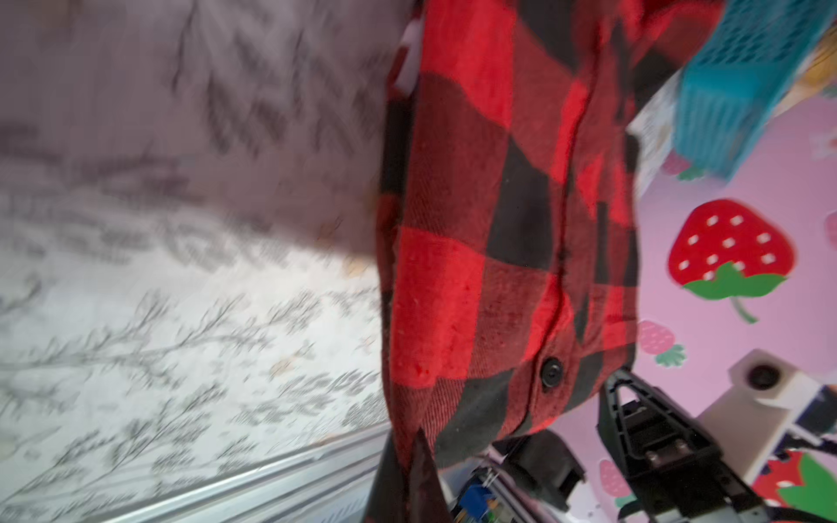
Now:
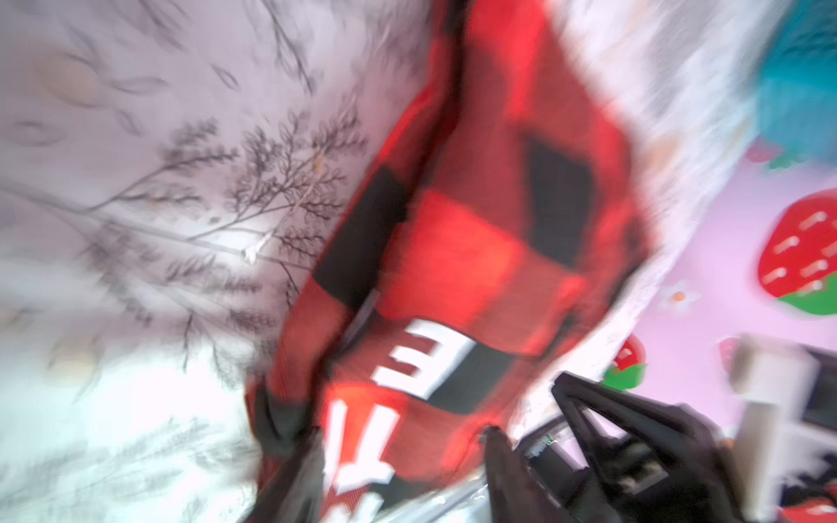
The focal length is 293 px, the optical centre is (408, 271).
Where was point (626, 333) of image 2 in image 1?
hidden
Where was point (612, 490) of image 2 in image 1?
moved
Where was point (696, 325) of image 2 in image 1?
hidden
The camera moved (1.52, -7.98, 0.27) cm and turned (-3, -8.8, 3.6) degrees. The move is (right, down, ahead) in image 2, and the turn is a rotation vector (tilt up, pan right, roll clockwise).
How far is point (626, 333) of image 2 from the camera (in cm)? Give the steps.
In image 1: hidden, so can't triangulate
Depth by eye ≈ 56.6 cm
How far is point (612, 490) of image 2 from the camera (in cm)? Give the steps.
In image 1: it moved, so can't triangulate
Depth by eye ≈ 19.2 cm
